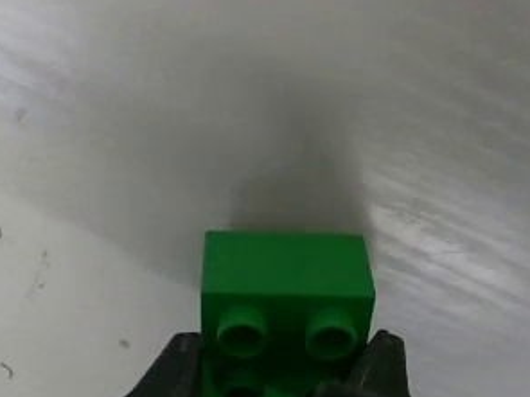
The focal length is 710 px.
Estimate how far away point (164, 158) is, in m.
0.143
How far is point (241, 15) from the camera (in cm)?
12.6
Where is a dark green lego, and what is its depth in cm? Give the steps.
Location: (286, 297)
Opposite edges: (202, 323), (369, 323)
Apparent span = 369 − 202 = 167 px
Actual span ≈ 3.1 cm
Depth = focal length × actual span ÷ apparent span = 710 × 3.1 ÷ 167 = 13.2 cm
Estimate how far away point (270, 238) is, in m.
0.143
